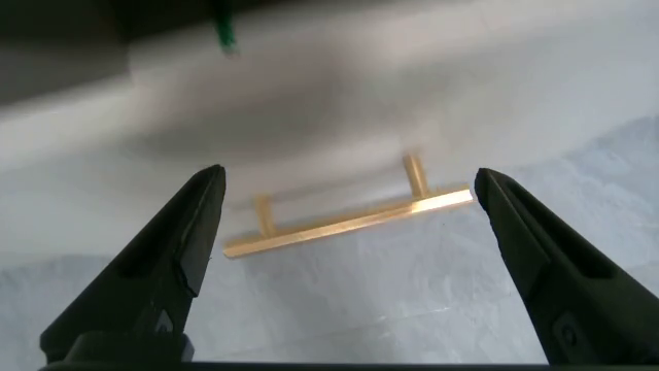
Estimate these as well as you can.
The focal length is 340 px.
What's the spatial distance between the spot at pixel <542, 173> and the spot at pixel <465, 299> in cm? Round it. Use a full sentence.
The segment joining the spot at pixel <542, 173> and the spot at pixel <465, 299> has a length of 29 centimetres.

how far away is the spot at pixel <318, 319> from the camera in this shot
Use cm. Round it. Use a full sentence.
From where the picture was taken, the spot at pixel <318, 319> is about 64 centimetres away.

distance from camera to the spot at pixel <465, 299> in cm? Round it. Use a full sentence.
The camera's distance to the spot at pixel <465, 299> comes out to 62 centimetres.

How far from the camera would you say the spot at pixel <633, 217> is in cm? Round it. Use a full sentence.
The distance between the lens and the spot at pixel <633, 217> is 63 centimetres.

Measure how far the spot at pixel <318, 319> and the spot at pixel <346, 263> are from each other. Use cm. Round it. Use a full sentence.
The distance separating the spot at pixel <318, 319> and the spot at pixel <346, 263> is roughly 12 centimetres.

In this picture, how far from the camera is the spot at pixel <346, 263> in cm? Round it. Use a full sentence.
From where the picture was taken, the spot at pixel <346, 263> is about 66 centimetres away.

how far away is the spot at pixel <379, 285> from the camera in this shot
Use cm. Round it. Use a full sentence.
Seen from the camera, the spot at pixel <379, 285> lies at a depth of 64 centimetres.

